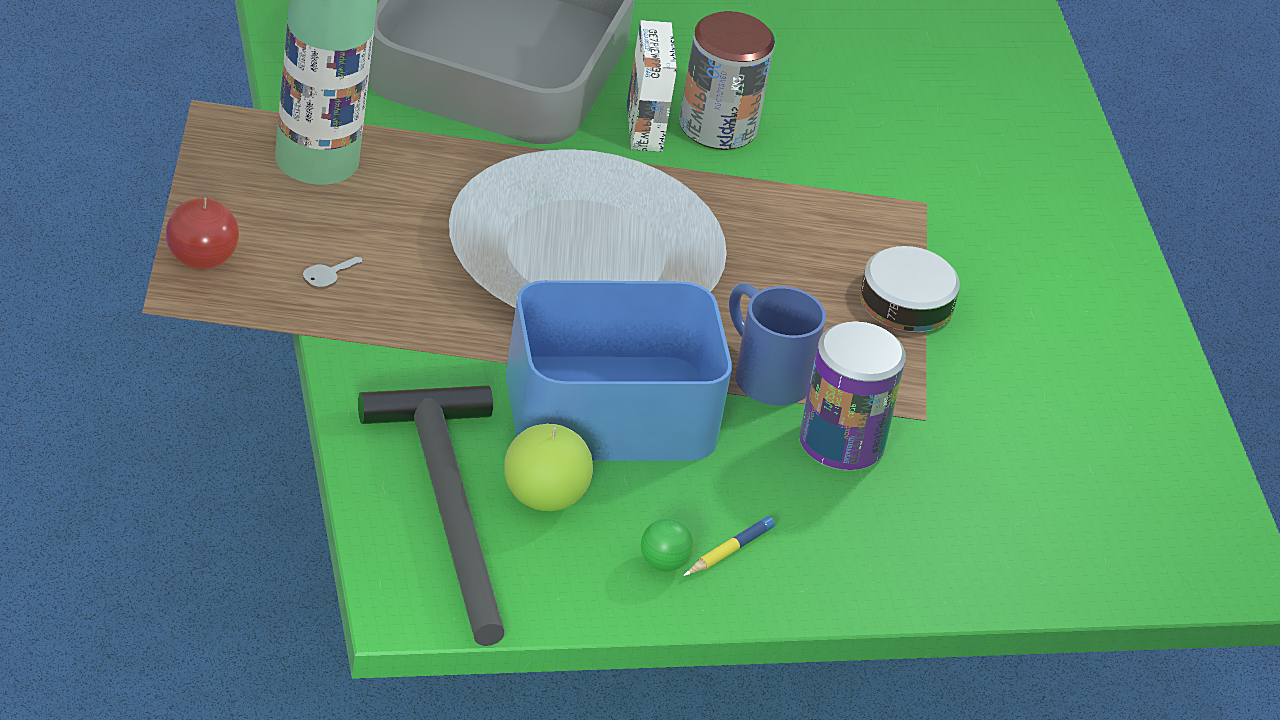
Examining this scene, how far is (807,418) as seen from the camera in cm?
343.1

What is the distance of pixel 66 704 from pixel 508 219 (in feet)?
2.333

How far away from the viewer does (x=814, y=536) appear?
337.5 cm

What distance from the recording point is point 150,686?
397.7 centimetres

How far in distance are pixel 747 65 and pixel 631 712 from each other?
718 millimetres

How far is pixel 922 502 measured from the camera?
134.82 inches

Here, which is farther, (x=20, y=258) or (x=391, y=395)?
(x=20, y=258)

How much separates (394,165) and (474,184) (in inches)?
3.31

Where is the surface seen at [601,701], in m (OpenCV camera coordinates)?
(-0.038, 0.339, 4.043)

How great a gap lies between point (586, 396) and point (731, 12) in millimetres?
524

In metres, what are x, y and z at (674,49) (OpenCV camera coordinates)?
(0.031, -0.282, 3.697)

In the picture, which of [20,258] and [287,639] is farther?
[20,258]

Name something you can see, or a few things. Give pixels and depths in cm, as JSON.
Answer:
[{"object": "hammer", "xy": [447, 484], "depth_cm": 332.7}, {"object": "can", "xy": [852, 396], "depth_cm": 338.1}]

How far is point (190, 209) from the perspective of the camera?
11.471ft

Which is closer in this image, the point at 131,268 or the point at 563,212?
the point at 563,212

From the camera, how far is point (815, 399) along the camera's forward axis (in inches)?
134.25

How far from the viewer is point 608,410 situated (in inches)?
132.76

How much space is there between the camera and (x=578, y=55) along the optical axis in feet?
12.555
